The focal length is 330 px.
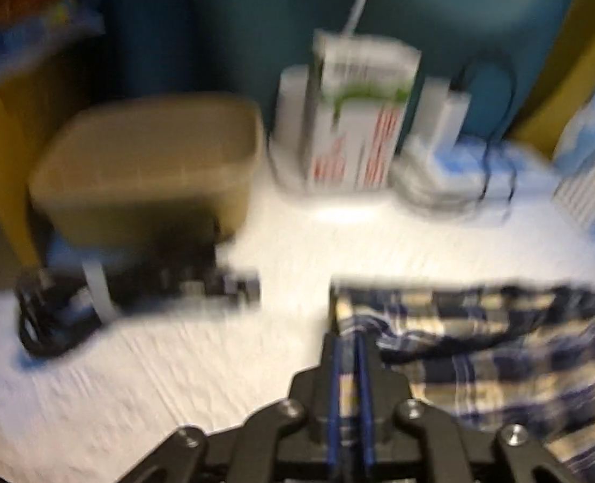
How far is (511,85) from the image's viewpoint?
22.9 cm

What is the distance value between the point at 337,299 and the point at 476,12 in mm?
232

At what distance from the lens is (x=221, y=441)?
0.228 feet

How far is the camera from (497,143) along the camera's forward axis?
29.9cm

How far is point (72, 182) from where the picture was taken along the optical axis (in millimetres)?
173

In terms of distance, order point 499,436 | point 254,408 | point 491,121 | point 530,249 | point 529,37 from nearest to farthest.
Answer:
point 499,436 < point 254,408 < point 529,37 < point 530,249 < point 491,121

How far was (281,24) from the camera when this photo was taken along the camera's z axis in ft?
0.699

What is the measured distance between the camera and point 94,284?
6.13 inches

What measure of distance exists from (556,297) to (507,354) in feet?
0.209

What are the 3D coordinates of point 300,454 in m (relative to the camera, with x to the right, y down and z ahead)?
(-0.001, 0.049, 0.065)

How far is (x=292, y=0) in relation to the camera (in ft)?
0.643

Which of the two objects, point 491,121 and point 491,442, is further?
point 491,121

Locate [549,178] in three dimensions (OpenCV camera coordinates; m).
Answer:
(0.272, -0.076, 0.281)

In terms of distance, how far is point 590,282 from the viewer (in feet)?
0.697

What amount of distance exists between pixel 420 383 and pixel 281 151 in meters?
0.212

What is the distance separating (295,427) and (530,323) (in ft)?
0.560

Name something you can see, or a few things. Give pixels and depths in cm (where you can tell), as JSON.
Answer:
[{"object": "coiled black cable", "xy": [123, 292]}, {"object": "power strip", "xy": [461, 169], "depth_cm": 26.5}, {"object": "milk carton", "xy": [364, 115], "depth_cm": 20.8}, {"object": "tan lidded container", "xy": [144, 169], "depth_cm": 18.5}, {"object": "white table cover", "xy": [144, 378], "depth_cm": 15.3}]

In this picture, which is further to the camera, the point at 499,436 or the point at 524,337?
the point at 524,337
